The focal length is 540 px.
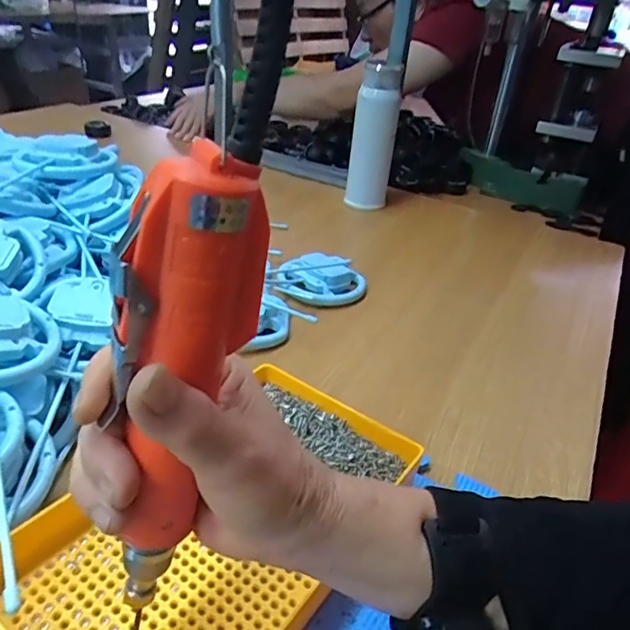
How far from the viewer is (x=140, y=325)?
179 mm

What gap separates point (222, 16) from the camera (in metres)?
0.15

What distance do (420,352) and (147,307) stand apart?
1.340 feet

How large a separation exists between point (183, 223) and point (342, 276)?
1.565ft

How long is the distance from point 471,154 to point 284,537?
1.07 meters

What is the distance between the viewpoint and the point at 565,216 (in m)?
1.07

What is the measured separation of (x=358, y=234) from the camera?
0.97 m

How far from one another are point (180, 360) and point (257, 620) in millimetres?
183

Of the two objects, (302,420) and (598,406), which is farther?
(598,406)

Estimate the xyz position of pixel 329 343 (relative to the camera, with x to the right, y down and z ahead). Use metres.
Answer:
(0.014, 0.029, 0.556)

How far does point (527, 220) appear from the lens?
1.04 m

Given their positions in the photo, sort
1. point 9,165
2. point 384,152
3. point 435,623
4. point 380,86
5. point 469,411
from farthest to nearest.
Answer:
1. point 384,152
2. point 380,86
3. point 9,165
4. point 469,411
5. point 435,623

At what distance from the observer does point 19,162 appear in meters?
0.58

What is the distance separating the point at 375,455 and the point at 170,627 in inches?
6.69

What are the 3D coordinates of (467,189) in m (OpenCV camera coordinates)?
(0.319, -0.261, 1.134)

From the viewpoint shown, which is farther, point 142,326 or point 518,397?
point 518,397

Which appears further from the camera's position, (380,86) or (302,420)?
(380,86)

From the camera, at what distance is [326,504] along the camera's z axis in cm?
22.8

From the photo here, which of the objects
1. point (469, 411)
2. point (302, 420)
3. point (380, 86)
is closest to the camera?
point (302, 420)

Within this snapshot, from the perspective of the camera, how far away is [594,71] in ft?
3.55

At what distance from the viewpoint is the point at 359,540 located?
235 mm

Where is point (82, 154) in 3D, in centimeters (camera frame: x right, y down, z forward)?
(-25.1, -17.3, 58.6)

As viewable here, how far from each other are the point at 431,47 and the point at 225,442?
1.05 meters
